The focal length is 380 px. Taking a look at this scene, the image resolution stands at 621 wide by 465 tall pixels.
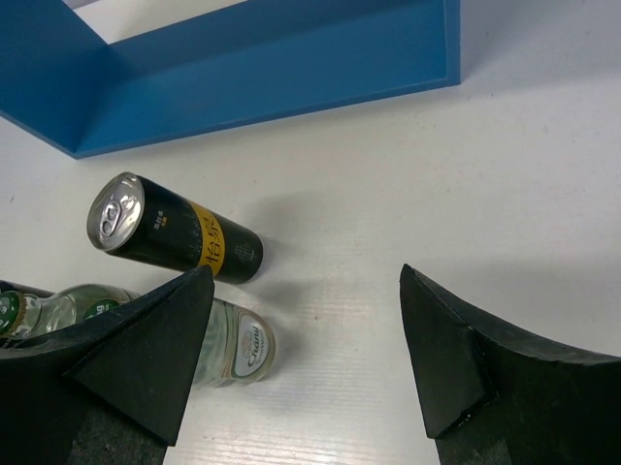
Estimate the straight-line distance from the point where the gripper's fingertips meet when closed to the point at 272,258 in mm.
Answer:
226

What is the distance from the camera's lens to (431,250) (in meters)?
0.324

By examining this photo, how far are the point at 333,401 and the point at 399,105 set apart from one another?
0.286m

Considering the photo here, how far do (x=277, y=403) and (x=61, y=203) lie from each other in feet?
1.330

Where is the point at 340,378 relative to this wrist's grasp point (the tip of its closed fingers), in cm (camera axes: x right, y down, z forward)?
(2.3, 10.3, 16.2)

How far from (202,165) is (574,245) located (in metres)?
0.378

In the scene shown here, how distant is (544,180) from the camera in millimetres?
313

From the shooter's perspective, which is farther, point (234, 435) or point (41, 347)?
point (234, 435)

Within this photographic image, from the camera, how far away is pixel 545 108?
1.096 ft

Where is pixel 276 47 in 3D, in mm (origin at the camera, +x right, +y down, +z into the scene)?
(-52, -223, 462)

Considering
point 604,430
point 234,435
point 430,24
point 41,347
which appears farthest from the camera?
point 430,24

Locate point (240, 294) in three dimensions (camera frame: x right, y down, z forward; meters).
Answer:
(-0.076, 0.062, 0.369)

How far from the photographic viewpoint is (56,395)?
0.062 metres

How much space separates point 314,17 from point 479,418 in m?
0.483

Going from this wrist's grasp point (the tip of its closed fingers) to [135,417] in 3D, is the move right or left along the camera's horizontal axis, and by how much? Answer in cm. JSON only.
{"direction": "left", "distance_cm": 3.7}

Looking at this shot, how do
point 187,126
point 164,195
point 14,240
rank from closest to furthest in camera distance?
point 164,195 < point 187,126 < point 14,240

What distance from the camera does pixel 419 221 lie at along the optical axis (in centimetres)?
33.6

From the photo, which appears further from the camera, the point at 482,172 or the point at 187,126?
the point at 187,126

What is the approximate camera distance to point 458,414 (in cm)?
8.6

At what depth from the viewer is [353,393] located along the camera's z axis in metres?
0.304

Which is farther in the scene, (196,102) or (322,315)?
(196,102)

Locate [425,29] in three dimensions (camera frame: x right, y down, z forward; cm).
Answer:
(11.2, -21.1, 39.7)

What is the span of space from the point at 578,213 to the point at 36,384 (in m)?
0.345

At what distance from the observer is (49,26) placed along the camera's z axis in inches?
19.43

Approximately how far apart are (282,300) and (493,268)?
0.182m

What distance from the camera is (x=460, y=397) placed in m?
0.085

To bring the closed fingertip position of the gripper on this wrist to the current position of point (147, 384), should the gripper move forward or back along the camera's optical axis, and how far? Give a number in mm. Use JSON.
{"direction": "back", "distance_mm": 55}
